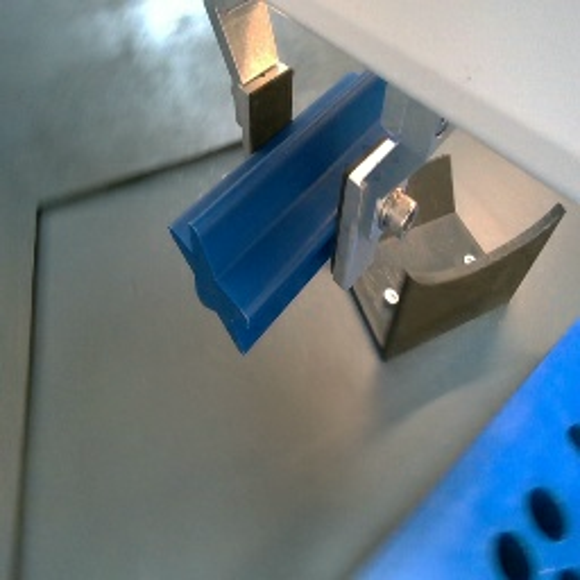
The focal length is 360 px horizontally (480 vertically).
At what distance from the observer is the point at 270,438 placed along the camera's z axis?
0.24 meters

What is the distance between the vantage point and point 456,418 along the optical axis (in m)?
0.24

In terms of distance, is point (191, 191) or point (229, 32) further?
point (191, 191)

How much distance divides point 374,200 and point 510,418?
14.5 centimetres

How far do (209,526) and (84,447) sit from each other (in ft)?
0.32

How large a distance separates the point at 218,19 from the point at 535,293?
0.973ft

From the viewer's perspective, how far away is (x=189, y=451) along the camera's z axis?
236mm

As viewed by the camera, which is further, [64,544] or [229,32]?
[64,544]

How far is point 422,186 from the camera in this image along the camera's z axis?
31.4 centimetres

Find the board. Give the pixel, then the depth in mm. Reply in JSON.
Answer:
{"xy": [533, 499], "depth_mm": 176}

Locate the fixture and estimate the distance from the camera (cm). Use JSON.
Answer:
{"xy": [465, 273], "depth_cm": 22.9}

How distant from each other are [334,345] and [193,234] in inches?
6.99

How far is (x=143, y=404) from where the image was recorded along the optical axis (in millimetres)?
251

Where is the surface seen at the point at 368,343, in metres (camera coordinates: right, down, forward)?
(0.065, 0.029, 0.272)

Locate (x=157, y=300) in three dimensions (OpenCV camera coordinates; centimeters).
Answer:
(-10.4, 0.5, 29.3)

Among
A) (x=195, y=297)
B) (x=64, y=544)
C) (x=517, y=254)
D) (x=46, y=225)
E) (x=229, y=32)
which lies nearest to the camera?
(x=229, y=32)

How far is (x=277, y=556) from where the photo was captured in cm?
20.7

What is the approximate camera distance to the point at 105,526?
21.5 cm

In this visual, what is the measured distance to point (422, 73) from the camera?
64 mm
